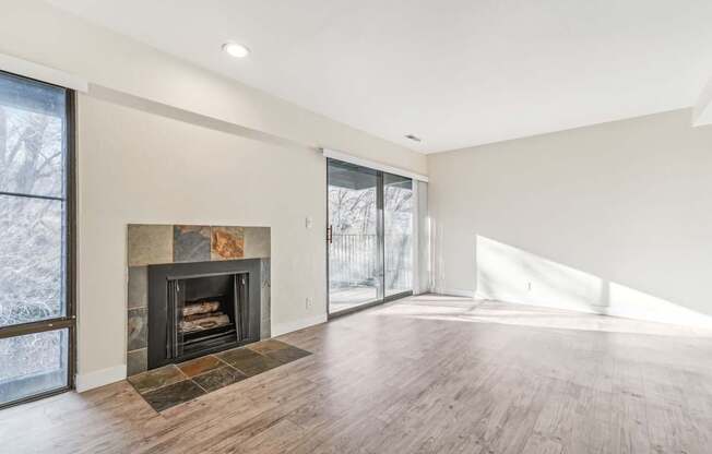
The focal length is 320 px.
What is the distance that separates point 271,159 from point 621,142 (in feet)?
14.7

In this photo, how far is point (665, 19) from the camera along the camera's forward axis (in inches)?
88.4

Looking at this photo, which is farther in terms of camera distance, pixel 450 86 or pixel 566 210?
pixel 566 210

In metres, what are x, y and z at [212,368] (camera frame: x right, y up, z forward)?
(-1.18, -1.16, 2.67)

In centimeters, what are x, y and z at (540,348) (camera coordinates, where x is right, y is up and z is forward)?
(180, -119, 317)

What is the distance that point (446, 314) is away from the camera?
4430 mm

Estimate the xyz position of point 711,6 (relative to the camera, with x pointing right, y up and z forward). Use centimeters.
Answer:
(230, 143, 210)

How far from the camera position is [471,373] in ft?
8.53

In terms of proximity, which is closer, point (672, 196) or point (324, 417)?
point (324, 417)

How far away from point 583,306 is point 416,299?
235 cm

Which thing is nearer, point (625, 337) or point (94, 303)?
point (94, 303)

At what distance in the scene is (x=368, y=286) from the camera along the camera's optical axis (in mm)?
4992

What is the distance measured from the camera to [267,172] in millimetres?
3451

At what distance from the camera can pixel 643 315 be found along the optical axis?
412 centimetres

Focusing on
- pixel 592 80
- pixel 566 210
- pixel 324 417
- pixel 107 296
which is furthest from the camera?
pixel 566 210

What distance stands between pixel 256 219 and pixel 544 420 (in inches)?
112

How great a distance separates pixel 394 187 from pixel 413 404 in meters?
3.84

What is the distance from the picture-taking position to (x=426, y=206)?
6.07 m

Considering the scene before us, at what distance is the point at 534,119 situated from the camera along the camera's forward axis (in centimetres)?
421

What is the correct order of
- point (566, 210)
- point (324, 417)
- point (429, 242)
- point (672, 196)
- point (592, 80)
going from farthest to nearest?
point (429, 242)
point (566, 210)
point (672, 196)
point (592, 80)
point (324, 417)

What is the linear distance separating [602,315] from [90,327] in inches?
220

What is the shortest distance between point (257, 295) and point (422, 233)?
138 inches

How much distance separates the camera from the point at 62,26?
7.18ft
